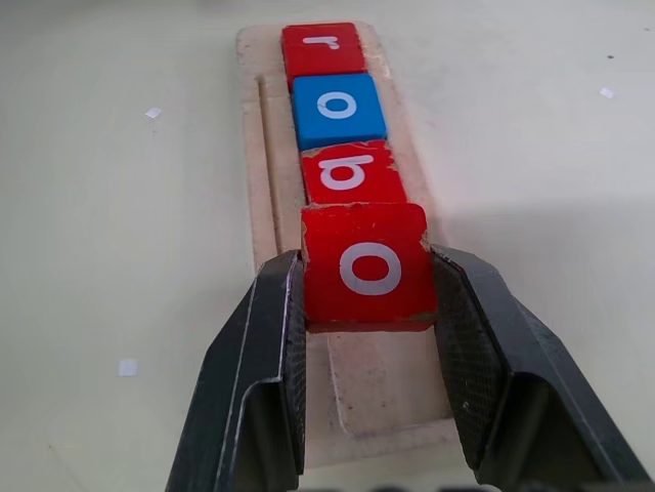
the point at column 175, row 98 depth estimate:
15 cm.
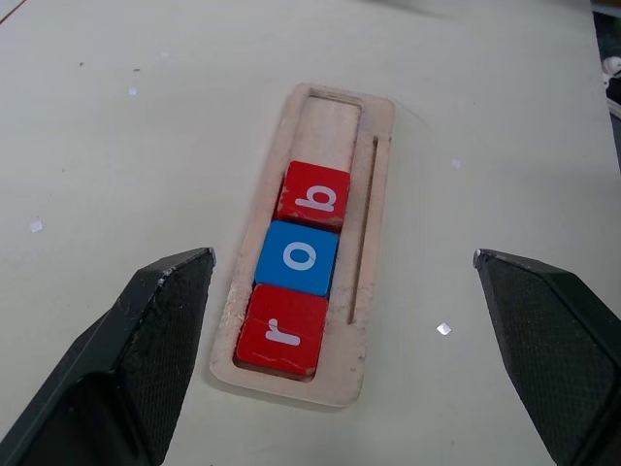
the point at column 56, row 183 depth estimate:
18 cm.
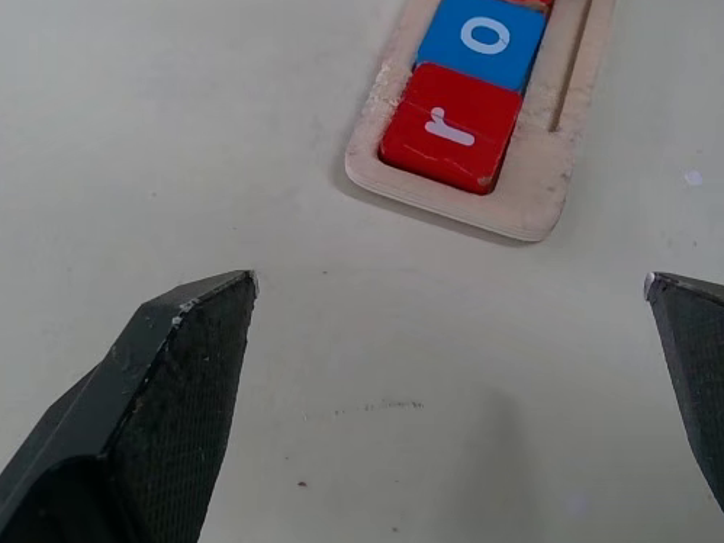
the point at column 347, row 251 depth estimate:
15 cm.
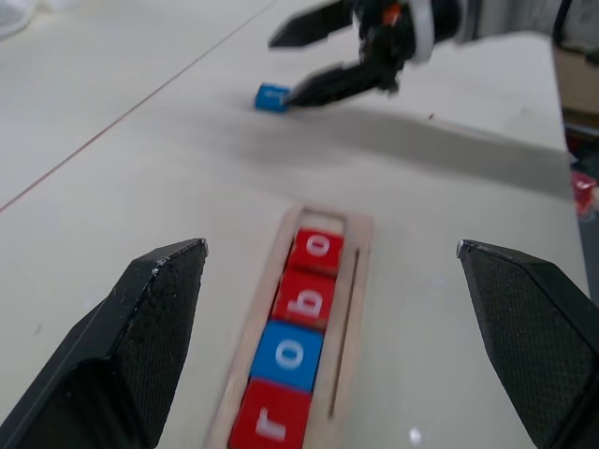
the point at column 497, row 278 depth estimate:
8 cm.
